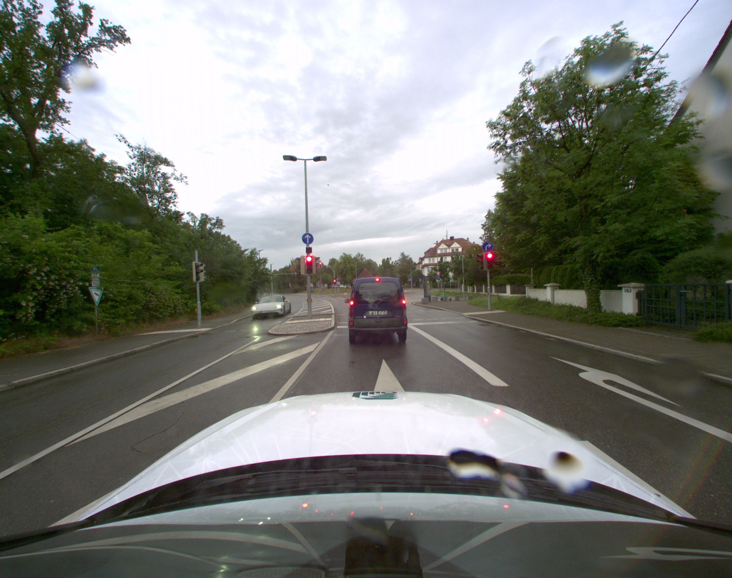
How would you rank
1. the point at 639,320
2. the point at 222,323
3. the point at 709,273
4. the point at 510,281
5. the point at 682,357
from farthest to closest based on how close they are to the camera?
the point at 510,281
the point at 222,323
the point at 709,273
the point at 639,320
the point at 682,357

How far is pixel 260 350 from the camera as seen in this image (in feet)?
23.9

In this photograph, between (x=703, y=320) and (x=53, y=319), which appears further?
(x=53, y=319)

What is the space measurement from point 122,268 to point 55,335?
222 inches

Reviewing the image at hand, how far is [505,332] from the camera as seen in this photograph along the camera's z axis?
8.76 metres

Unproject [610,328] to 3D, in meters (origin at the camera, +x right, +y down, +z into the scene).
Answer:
(6.97, 1.19, 7.98)

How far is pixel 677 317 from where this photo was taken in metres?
7.36

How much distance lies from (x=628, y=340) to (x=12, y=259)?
17.3 metres

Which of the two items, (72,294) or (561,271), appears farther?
(561,271)

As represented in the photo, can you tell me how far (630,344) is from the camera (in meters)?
6.19

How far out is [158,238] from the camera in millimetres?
20264

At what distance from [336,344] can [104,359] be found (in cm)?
604

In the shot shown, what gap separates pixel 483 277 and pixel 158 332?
38.2m

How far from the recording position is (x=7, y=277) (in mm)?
8240

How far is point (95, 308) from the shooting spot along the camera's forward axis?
1133 centimetres

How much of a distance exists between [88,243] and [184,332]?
4644mm

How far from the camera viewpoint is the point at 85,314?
10218 millimetres

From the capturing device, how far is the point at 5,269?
25.7 feet

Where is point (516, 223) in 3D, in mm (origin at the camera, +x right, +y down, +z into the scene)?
(8894, -3826, 16692)

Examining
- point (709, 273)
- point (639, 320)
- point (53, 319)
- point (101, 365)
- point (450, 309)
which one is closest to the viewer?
point (101, 365)

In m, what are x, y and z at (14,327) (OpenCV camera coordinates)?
(-11.40, 1.27, 8.75)

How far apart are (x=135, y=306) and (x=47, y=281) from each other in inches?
162

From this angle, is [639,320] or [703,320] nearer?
[703,320]
